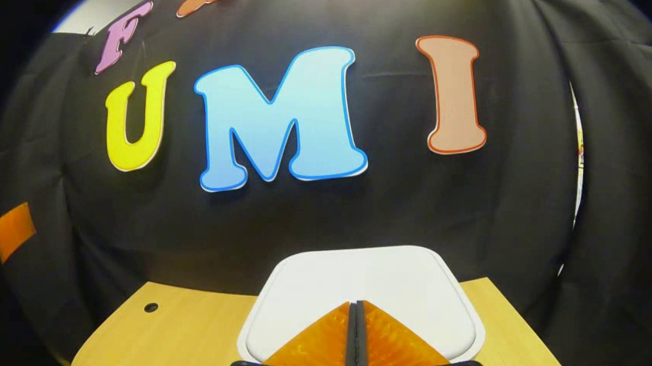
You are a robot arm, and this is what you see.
distance camera to the spot at x=249, y=242: 539 millimetres
the spot at x=516, y=243 camera depth: 484 millimetres
distance between the spot at x=457, y=163 and the spot at x=249, y=242: 513 millimetres
the spot at x=535, y=113 range from camera: 412 millimetres
est. distance the spot at x=535, y=113 to the spot at x=395, y=177: 413 millimetres
